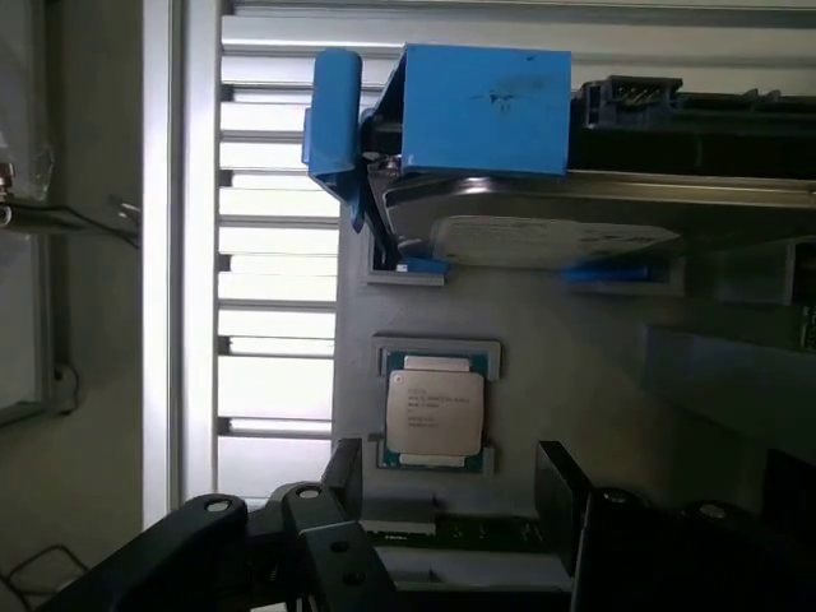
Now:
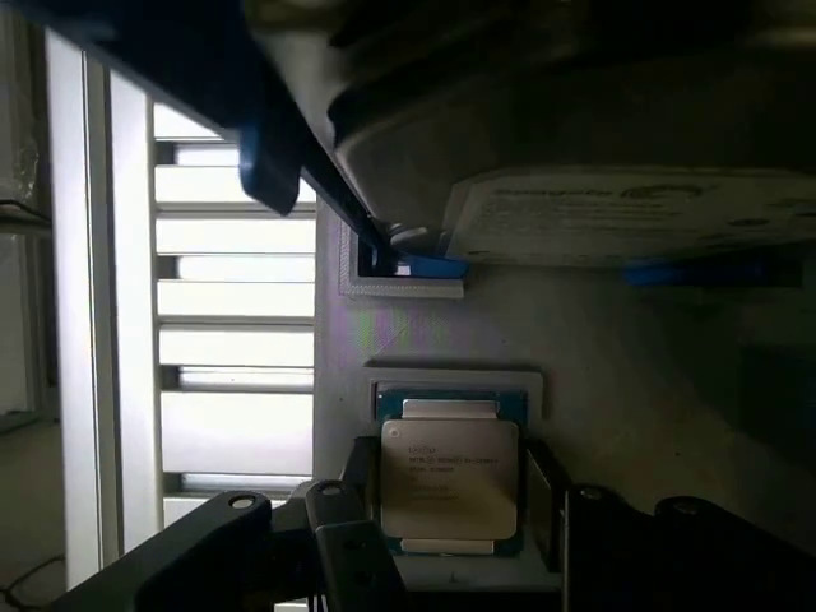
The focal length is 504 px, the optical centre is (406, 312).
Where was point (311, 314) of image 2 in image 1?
[334, 299]
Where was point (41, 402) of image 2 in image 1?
[47, 394]
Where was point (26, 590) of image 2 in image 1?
[24, 579]
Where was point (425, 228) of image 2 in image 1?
[419, 239]
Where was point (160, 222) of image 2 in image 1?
[222, 229]
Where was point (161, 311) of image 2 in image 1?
[220, 295]
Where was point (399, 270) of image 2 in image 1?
[399, 268]
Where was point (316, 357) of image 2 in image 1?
[337, 330]
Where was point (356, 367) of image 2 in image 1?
[366, 337]
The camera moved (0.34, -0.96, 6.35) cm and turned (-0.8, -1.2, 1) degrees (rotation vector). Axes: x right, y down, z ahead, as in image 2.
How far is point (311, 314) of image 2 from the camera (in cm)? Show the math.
Match in image 1: (334, 299)
Lens distortion: small
Without the rotation = (334, 299) rotated by (0.8, 1.2, -1) degrees = (344, 293)
Parallax in x = 344 - 311 = 33 px
Pixels from centre = 344 - 406 = -62 px
Depth = (focal length × move right - pixels from centre × move ahead) / parallax = (504 × 0.34 - (-62) × 6.35) / 33 = (171.36 - (-393.7)) / 33 = 565.06 / 33 = 17.1 cm
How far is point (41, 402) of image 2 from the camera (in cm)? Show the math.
Match in image 1: (47, 394)
Lens distortion: small
Without the rotation = (47, 394) rotated by (0.8, 1.2, -1) degrees = (65, 392)
Parallax in x = 65 - 41 = 24 px
Pixels from centre = 65 - 406 = -341 px
Depth = (focal length × move right - pixels from centre × move ahead) / parallax = (504 × 0.34 - (-341) × 6.35) / 24 = (171.36 - (-2165.35)) / 24 = 2336.71 / 24 = 97.4 cm
